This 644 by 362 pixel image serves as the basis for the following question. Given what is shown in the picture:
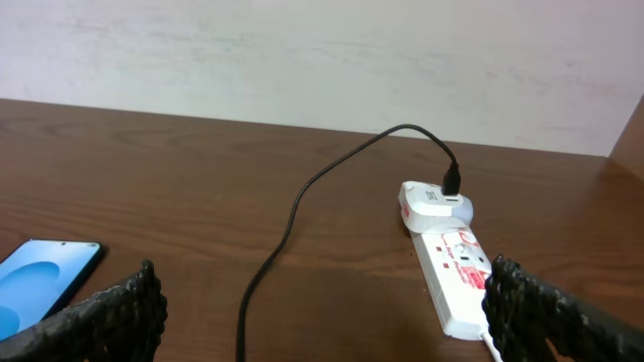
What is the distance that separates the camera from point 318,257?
0.328 m

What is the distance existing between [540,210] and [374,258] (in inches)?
10.23

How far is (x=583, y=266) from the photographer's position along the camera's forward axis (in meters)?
0.343

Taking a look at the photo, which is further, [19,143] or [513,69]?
[513,69]

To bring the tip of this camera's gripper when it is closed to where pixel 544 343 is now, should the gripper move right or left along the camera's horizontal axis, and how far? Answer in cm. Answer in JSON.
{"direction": "right", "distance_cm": 5.6}

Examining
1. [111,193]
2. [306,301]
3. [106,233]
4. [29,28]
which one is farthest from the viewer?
[29,28]

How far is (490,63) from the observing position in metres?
0.555

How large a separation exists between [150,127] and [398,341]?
1.704ft

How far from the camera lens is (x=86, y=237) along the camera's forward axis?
0.328 meters

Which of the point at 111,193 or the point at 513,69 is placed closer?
the point at 111,193

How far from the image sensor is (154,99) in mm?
600

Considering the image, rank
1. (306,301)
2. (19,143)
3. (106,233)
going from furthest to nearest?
(19,143) > (106,233) > (306,301)

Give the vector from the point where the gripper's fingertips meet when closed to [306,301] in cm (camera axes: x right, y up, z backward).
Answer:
(-1.1, -7.1, -18.8)

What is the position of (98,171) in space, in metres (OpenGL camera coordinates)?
(-0.297, 0.011, -0.435)

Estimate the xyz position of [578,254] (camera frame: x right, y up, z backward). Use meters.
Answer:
(0.287, -0.083, -0.358)

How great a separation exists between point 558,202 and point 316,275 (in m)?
0.371

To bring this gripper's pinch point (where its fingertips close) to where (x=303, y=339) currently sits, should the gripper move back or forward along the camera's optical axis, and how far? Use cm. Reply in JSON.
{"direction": "forward", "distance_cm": 15.8}

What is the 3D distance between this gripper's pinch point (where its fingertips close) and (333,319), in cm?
19.3

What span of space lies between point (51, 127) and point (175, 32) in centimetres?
25.9

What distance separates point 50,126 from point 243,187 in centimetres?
38.2

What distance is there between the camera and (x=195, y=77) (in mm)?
578

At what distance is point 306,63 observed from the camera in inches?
22.11

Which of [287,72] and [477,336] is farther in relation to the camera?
[287,72]

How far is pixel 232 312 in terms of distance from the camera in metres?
0.269

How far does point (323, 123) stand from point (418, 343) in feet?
1.438

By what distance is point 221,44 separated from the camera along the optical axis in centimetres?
54.9

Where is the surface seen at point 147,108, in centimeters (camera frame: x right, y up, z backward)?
(-32.2, 13.4, -61.0)
